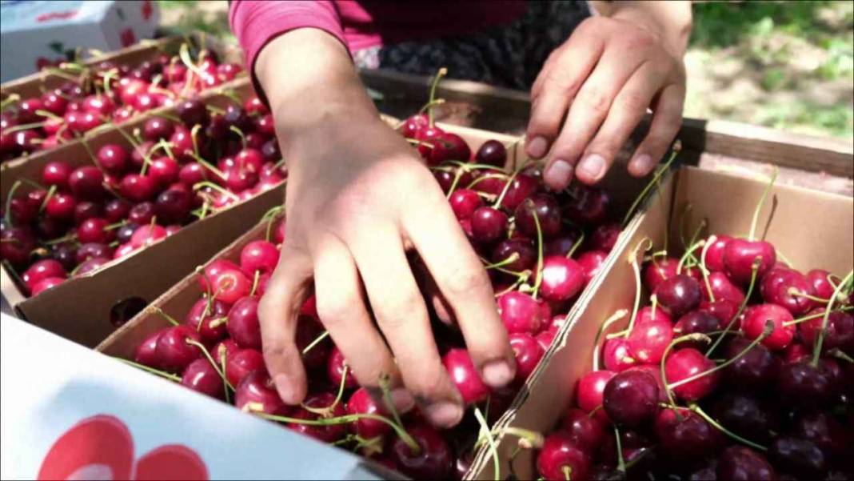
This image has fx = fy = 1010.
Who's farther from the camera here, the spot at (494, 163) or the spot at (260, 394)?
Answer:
spot at (494, 163)
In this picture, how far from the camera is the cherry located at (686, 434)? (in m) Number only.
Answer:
0.333
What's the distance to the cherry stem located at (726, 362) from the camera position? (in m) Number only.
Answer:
0.344
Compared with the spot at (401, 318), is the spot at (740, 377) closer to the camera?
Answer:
No
